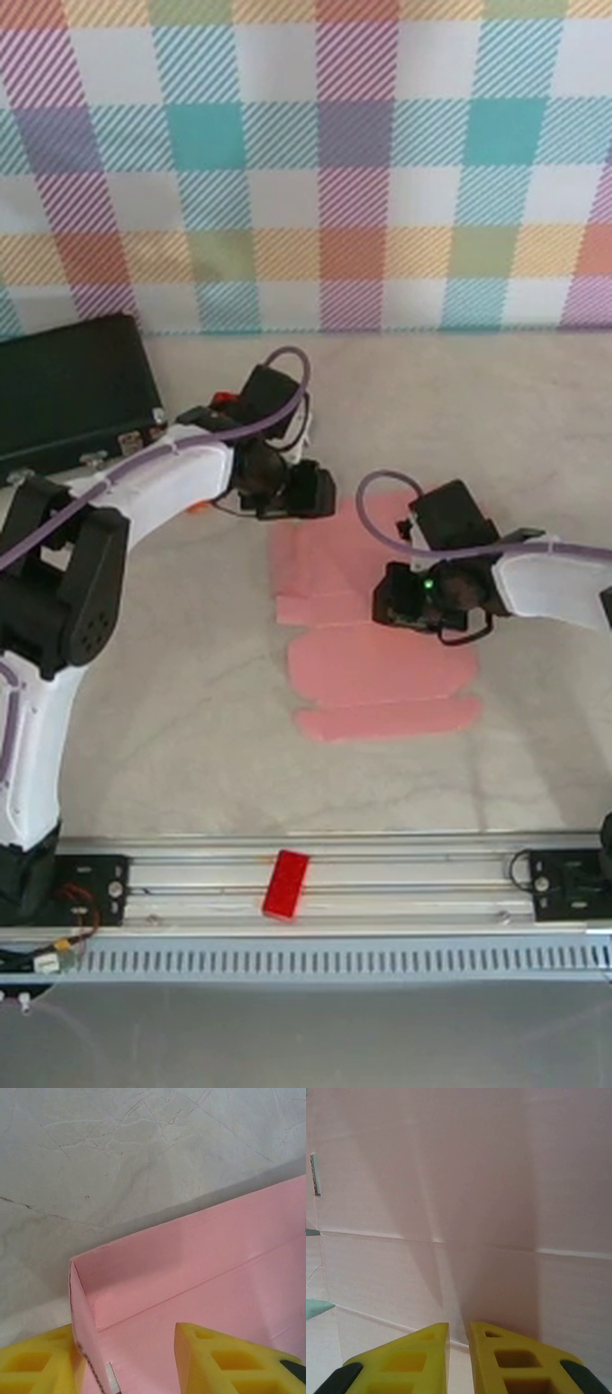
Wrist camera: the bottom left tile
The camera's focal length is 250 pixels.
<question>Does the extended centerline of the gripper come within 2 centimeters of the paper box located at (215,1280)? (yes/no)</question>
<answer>No.</answer>
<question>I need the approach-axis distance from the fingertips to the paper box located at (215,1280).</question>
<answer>Estimated 1.9 inches.</answer>
